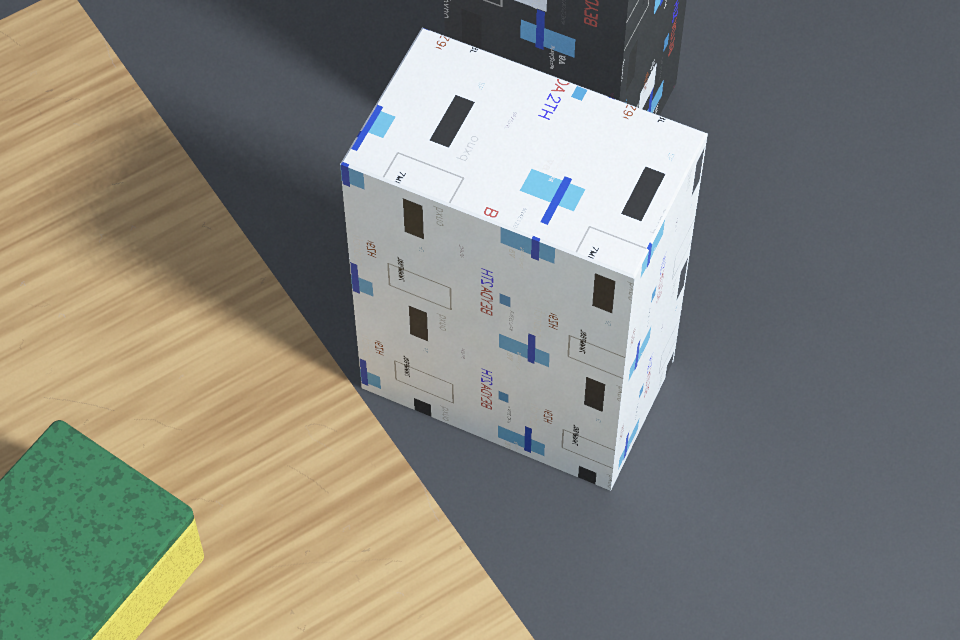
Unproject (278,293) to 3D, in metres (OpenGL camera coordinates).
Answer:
(-0.078, 0.010, -0.868)

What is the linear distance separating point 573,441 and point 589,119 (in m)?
0.135

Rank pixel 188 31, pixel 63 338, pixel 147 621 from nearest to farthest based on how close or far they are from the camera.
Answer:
pixel 147 621 → pixel 63 338 → pixel 188 31

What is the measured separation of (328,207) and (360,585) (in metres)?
0.164

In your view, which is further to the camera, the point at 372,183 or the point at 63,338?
the point at 63,338

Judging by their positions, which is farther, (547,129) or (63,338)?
(63,338)

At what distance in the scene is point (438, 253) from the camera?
2.416 feet

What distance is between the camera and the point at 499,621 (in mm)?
799

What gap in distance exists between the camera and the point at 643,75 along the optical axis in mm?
847

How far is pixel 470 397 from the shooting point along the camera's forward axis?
0.812 metres

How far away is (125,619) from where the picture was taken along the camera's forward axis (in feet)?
2.542

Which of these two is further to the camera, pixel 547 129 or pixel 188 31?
pixel 188 31

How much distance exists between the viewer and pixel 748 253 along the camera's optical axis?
878 millimetres

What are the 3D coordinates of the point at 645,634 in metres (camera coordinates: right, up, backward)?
(0.059, -0.112, -0.796)

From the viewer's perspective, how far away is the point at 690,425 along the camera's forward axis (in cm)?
83.9

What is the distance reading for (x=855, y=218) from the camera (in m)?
0.886

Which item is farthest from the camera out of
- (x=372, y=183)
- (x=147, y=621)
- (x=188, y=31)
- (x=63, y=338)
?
(x=188, y=31)

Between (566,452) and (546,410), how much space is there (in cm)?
2.7

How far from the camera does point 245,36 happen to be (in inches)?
36.70

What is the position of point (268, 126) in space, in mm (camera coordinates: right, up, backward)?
(-86, 79, -909)

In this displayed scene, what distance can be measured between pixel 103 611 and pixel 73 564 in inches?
0.83

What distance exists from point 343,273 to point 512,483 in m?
0.112

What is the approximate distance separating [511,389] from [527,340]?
0.039 meters
